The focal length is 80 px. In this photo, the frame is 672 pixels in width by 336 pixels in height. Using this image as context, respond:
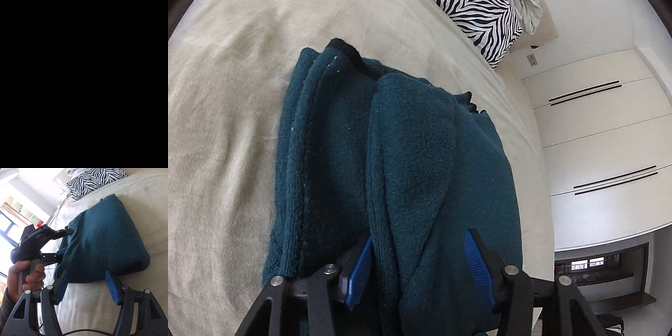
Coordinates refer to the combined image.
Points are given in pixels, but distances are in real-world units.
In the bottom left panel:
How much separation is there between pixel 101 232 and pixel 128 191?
0.279 m

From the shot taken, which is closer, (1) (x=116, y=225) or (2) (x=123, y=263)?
(2) (x=123, y=263)

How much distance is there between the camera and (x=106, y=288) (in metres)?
0.128

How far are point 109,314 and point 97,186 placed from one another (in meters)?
0.789

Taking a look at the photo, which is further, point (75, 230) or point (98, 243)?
point (75, 230)

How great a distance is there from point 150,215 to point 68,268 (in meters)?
0.234

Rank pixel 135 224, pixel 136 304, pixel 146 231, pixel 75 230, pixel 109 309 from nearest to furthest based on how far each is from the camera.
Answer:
pixel 136 304
pixel 109 309
pixel 146 231
pixel 135 224
pixel 75 230

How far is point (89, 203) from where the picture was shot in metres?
0.376

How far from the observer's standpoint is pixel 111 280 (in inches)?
3.47

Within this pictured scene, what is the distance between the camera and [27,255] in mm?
141

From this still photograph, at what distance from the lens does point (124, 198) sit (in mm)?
223

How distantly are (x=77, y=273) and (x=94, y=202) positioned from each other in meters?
0.344

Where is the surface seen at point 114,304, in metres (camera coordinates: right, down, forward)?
(0.049, 0.086, 0.101)

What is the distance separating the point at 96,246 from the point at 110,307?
0.373ft

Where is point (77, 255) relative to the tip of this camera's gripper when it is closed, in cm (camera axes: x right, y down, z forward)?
(-2.0, -2.6, 3.9)

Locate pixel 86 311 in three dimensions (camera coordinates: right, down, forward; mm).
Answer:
(3, 116, 123)

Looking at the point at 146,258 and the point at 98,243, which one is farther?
the point at 98,243

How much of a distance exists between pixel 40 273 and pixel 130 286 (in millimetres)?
170

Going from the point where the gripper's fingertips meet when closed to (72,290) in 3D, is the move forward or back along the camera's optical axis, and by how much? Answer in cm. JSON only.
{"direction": "forward", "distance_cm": 4.2}

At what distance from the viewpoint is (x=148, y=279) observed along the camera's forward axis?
0.088 m

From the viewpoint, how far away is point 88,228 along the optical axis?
0.616ft

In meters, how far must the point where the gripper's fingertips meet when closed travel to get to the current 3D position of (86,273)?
0.022

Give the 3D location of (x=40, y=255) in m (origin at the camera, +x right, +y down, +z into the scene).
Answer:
(-0.103, 0.009, 0.172)

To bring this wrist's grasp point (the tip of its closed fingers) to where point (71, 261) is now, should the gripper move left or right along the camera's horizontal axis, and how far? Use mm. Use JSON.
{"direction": "left", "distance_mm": 33}

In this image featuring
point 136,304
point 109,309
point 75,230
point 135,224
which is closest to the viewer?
point 136,304

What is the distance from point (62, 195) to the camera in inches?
64.84

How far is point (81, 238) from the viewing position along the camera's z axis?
190 mm
